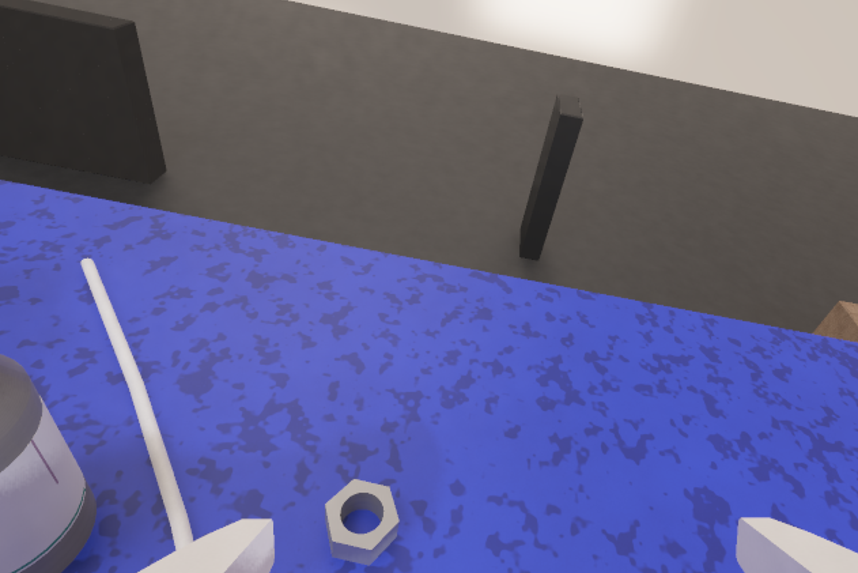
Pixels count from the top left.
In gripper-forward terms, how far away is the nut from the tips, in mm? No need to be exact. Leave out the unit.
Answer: 85
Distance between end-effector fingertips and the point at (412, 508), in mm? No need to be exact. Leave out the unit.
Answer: 110
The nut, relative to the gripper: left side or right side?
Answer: left
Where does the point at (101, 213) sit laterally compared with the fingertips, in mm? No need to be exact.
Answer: 248 to the left
